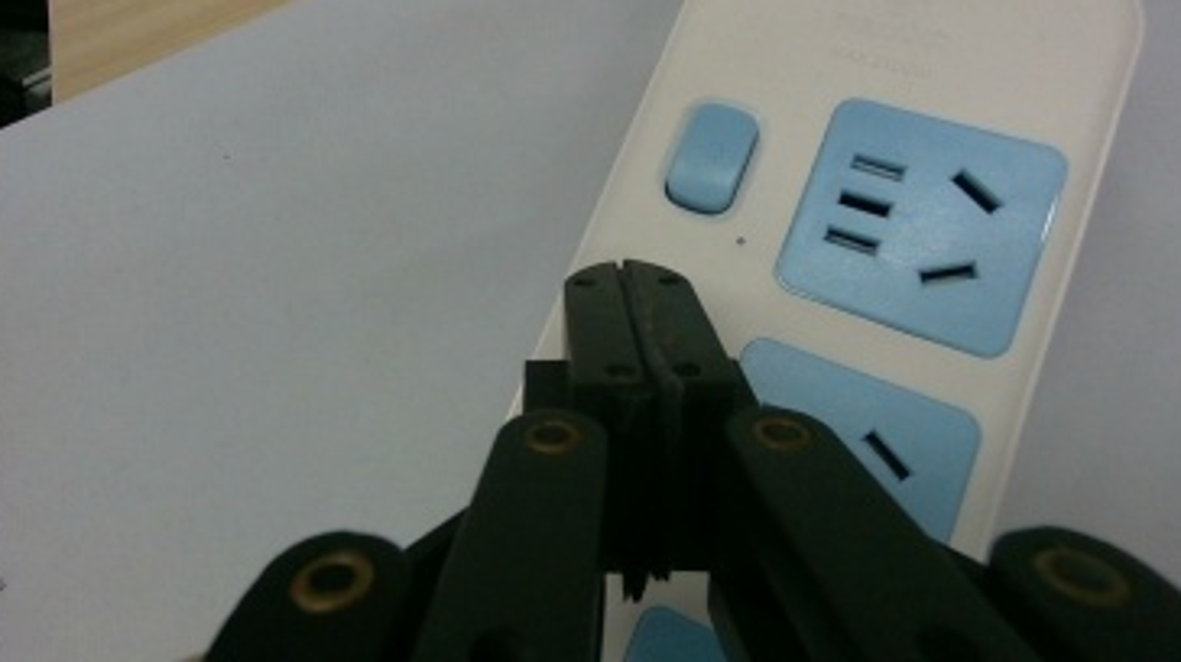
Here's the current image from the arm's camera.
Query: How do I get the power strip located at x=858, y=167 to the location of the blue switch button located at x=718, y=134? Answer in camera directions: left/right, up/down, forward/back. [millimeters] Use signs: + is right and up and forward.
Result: (-21, 6, 5)
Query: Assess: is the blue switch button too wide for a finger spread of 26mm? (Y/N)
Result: N
